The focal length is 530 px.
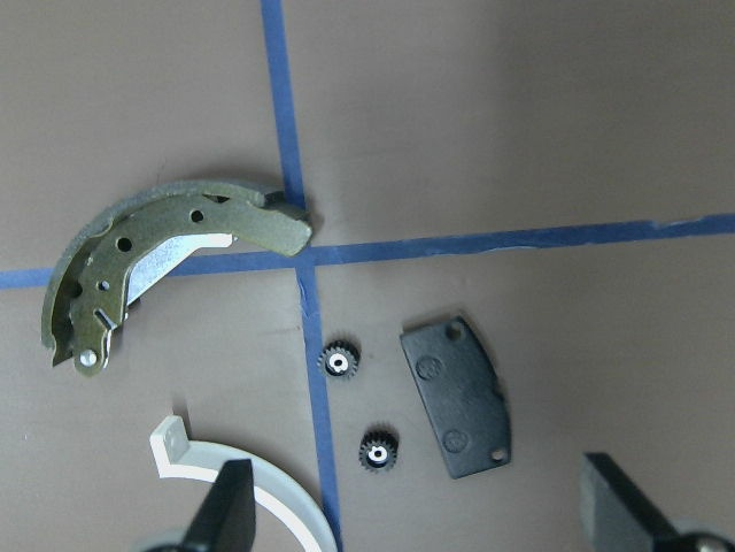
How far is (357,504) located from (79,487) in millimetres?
172

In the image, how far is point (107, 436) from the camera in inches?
12.51

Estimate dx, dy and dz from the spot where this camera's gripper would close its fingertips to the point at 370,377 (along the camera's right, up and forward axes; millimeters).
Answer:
(-13, 2, 137)

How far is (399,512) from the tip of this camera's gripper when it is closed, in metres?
0.173

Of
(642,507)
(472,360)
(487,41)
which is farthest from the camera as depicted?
(472,360)

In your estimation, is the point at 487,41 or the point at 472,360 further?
the point at 472,360

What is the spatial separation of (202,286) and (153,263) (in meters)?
0.034

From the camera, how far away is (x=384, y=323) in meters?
0.290

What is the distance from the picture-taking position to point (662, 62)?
0.838 feet

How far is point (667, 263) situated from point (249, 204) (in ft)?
0.700

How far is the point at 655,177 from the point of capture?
0.266m

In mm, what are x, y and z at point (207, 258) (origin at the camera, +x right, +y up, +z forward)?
(-89, 11, 291)

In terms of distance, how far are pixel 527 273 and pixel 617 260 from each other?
4.6 cm

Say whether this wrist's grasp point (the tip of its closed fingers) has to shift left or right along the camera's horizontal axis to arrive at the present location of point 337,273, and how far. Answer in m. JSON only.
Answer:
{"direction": "left", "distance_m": 0.031}

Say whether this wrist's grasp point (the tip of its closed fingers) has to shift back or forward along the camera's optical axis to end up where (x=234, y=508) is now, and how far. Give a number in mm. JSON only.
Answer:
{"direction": "back", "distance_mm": 34}

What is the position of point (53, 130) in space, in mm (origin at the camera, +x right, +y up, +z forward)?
(-169, 79, 283)

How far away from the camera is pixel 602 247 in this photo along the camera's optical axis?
274mm

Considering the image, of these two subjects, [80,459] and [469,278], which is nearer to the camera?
[469,278]

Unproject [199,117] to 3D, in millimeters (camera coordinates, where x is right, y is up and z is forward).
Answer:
(-89, 83, 276)

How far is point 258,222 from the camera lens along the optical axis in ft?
0.841

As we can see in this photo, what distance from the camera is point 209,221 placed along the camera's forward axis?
25.7 centimetres

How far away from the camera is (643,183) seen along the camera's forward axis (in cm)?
26.7

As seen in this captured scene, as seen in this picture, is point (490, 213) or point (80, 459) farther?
point (80, 459)

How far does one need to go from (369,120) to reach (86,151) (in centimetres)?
15.2

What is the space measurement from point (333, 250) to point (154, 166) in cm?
10.5

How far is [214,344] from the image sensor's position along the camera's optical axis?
300 mm

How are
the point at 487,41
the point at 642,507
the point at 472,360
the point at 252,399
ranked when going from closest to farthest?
the point at 642,507
the point at 487,41
the point at 472,360
the point at 252,399
